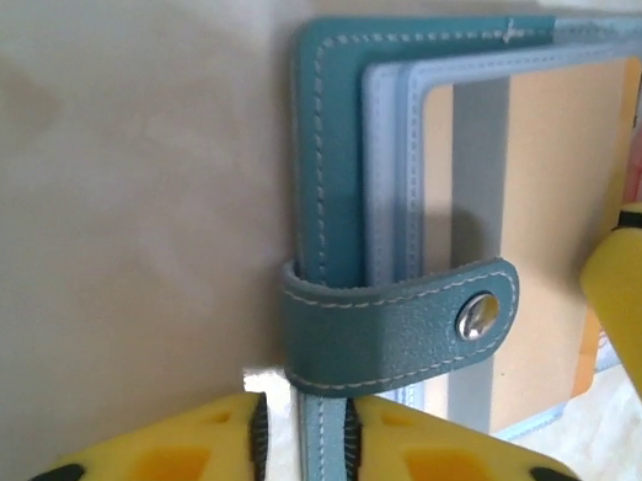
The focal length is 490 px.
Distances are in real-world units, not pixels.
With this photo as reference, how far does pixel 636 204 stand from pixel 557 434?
0.091 metres

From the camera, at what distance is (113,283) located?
0.077 metres

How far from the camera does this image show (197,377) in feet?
0.297

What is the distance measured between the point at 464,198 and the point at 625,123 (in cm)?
4.9

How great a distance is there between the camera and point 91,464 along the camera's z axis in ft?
0.205

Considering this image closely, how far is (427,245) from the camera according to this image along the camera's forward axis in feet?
0.306

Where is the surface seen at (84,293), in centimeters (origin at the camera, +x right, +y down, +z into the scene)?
(-3.8, 0.8, 7.5)

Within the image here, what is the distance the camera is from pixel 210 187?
0.263 feet

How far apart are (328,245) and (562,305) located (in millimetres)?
67

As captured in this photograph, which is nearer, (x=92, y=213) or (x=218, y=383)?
(x=92, y=213)

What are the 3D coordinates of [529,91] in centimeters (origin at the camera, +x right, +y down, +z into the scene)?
(4.0, -2.9, 9.4)

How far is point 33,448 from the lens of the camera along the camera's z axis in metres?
0.079

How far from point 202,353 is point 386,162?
4.8 cm

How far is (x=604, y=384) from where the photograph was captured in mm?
174

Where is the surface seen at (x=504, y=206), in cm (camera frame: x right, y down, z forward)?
(3.8, -0.7, 10.0)

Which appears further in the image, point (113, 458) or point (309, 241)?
point (309, 241)

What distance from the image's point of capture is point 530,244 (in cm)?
10.8

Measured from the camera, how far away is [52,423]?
0.260ft

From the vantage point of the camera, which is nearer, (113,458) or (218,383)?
(113,458)

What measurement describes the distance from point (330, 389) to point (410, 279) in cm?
2.4
